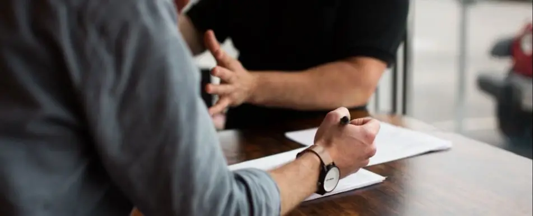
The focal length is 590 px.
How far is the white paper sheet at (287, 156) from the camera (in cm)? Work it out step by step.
Edge pixels: (229, 166), (385, 179)
Real size ≈ 24.7 cm
Size in the image = sqrt((385 - 229)^2 + (179 - 166)^2) = 157 px
Depth = focal length * real size / size in the image = 590 * 24.7 / 157 = 92.8 cm
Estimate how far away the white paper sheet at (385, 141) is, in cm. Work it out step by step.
Edge pixels: (285, 134), (451, 146)
Real size ≈ 30.7 cm
Size in the image = sqrt((451 - 285)^2 + (146 - 134)^2) = 166 px
Depth = focal length * real size / size in the image = 590 * 30.7 / 166 = 109.1 cm
